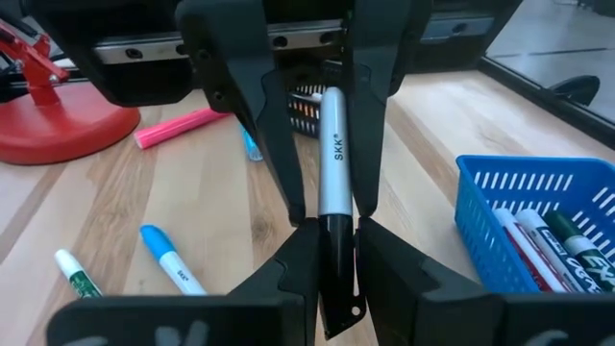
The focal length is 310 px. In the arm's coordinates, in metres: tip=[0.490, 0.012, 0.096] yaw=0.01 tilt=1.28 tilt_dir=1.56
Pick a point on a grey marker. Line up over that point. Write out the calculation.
Grey marker: pixel (333, 154)
Where the gripper would land: (339, 228)
Gap right in the picture: about -0.002 m
Gap up in the picture: about 0.016 m
Picture right, in the arm's axes = (cos(yaw), sin(yaw)) = (cos(0.01), sin(0.01)) = (1.000, 0.010)
Picture up, in the arm's axes = (-sin(yaw), cos(yaw)) = (-0.010, 1.000)
Move = gap right * picture right + gap up * picture up = -0.002 * (1.000, 0.010) + 0.016 * (-0.010, 1.000) = (-0.002, 0.016) m
Target = tip + move = (0.490, 0.012) + (-0.002, 0.016) = (0.488, 0.028) m
Length of the move = sqrt((-0.002)^2 + 0.016^2) = 0.016 m
Lined up already (within 0.02 m)? 0.016 < 0.02, so yes
